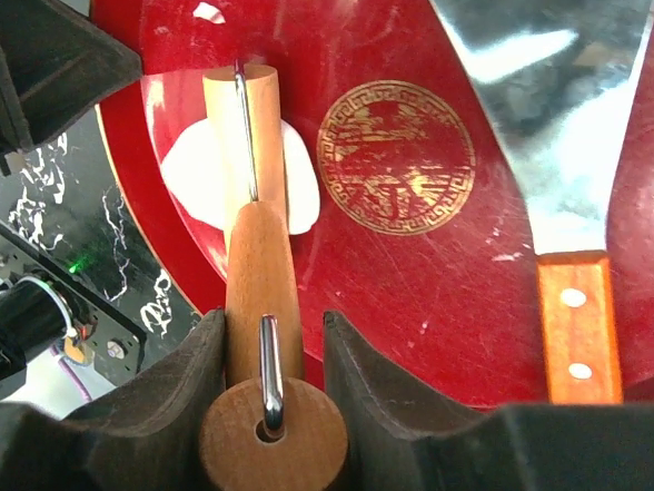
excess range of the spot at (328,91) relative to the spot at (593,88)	1.7 inches.
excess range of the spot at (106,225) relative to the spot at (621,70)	7.0 inches.
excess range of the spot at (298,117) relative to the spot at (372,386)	5.3 inches.
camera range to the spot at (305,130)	8.8 inches.
